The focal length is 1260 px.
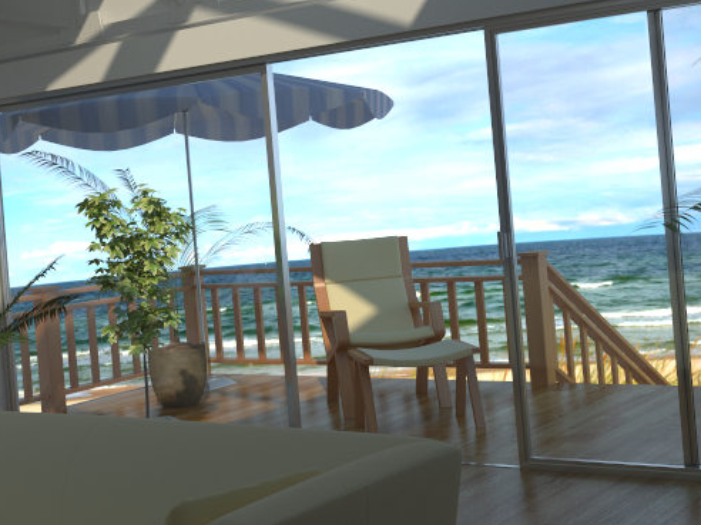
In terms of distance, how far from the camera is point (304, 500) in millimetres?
2748

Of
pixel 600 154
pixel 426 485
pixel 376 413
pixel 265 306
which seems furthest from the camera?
pixel 376 413

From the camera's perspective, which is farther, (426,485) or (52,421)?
(52,421)

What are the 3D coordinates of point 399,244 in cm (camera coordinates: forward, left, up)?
(806, -31, 12)

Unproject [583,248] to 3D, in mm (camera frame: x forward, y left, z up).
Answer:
(5445, -993, 63)

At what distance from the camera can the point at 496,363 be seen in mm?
8026

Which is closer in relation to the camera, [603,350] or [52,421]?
[52,421]

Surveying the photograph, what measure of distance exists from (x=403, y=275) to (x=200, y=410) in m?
1.81

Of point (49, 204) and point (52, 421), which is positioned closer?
point (52, 421)

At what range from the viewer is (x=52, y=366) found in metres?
7.47

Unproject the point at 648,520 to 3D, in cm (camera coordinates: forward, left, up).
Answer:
(474, -109, -94)

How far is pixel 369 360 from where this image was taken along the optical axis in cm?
654

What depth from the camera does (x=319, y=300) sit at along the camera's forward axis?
7.87m

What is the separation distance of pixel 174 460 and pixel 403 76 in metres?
9.37

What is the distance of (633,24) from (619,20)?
7 centimetres

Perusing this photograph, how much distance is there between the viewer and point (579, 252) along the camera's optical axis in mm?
5460

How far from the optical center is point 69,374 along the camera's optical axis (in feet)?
24.3

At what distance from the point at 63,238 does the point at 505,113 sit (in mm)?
2972

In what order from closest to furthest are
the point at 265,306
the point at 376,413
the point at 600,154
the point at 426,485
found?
the point at 426,485 → the point at 600,154 → the point at 265,306 → the point at 376,413

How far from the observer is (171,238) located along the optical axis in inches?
269

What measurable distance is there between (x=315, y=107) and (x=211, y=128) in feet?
4.17

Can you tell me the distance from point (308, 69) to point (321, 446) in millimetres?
9613

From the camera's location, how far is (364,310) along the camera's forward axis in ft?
25.7
